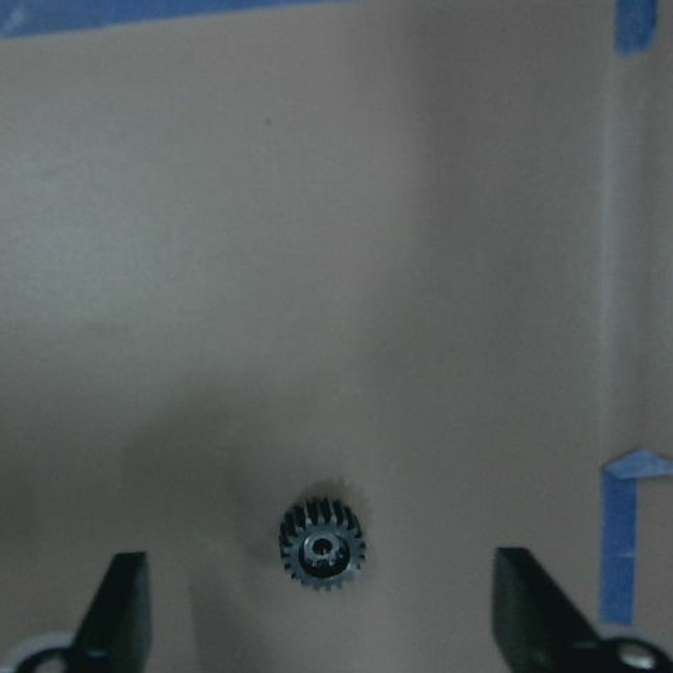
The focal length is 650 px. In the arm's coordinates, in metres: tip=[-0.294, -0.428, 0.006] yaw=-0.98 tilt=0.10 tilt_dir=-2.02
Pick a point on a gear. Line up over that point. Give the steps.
Gear: pixel (321, 536)
Spot straight below the gripper: (314, 554)
Error right in the picture ≈ 0.002 m
Error up in the picture ≈ 0.005 m
Picture right, in the arm's axes = (cos(yaw), sin(yaw)) = (cos(-0.98), sin(-0.98)) = (0.557, -0.830)
Picture up, in the arm's axes = (-sin(yaw), cos(yaw)) = (0.830, 0.557)
Move = error right × picture right + error up × picture up = 0.002 × (0.557, -0.830) + 0.005 × (0.830, 0.557) = (0.005, 0.001) m
Target = tip + move = (-0.294, -0.428) + (0.005, 0.001) = (-0.289, -0.427) m
Length of the move = √(0.005² + 0.001²) = 0.005 m
Lined up to begin with (within 0.02 m)? 0.005 < 0.02, so yes
